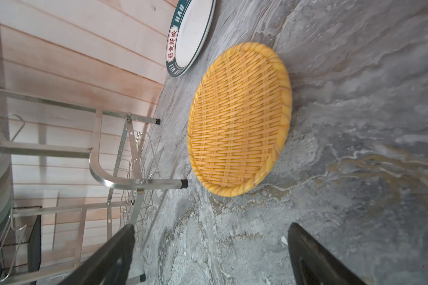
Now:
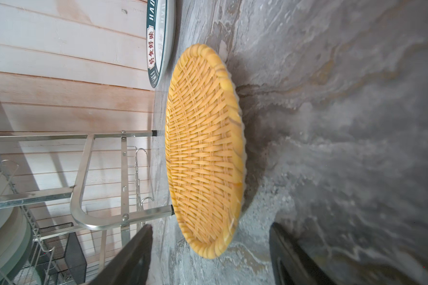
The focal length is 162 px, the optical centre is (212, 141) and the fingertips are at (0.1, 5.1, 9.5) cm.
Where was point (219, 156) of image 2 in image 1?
[257, 120]
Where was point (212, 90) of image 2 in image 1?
[258, 74]
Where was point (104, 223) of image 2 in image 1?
[122, 181]
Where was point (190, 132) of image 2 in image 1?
[220, 110]
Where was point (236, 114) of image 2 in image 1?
[288, 83]
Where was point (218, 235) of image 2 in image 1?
[256, 172]
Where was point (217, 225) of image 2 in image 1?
[254, 167]
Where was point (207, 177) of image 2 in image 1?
[239, 140]
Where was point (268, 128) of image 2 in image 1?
[300, 99]
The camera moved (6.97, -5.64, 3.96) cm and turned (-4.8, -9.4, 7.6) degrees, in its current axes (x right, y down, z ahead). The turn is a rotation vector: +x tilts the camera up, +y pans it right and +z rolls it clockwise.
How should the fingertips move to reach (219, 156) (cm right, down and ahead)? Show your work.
In image 1: (257, 120)
Lens distortion: small
With the camera's turn undone = (257, 120) rotated by (4.8, 9.4, -7.6) degrees = (284, 96)
Parallax in x = 284 - 219 = 65 px
Pixels from centre = 284 - 212 = 72 px
Depth = (focal length · move right - pixels from centre · move ahead) / parallax = (162 · 6.97 - 72 · 3.96) / 65 = (1129.14 - 285.12) / 65 = 844.02 / 65 = 13.0 cm
Right of the camera = (x - centre x) · depth / focal length = (219 - 212) · 13.0 / 162 = 0.6 cm
Down from the camera = (y - centre y) · depth / focal length = (156 - 141) · 13.0 / 162 = 1.2 cm
Offset = (right, down, depth) - fingertips = (0.6, 1.2, 13.0) - (0.1, 5.1, 9.5) = (0.5, -3.9, 3.5) cm
Is that point where the fingertips would close? no
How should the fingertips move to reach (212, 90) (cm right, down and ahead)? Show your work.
In image 1: (258, 74)
Lens distortion: small
With the camera's turn undone = (258, 74) rotated by (4.8, 9.4, -7.6) degrees = (280, 45)
Parallax in x = 280 - 212 = 68 px
Pixels from centre = 280 - 212 = 68 px
Depth = (focal length · move right - pixels from centre · move ahead) / parallax = (162 · 6.97 - 68 · 3.96) / 68 = (1129.14 - 269.28) / 68 = 859.86 / 68 = 12.6 cm
Right of the camera ≈ 0.0 cm
Down from the camera ≈ -3.7 cm
Offset = (right, down, depth) - fingertips = (0.0, -3.7, 12.6) - (0.1, 5.1, 9.5) = (-0.1, -8.8, 3.1) cm
Is that point where the fingertips would close? no
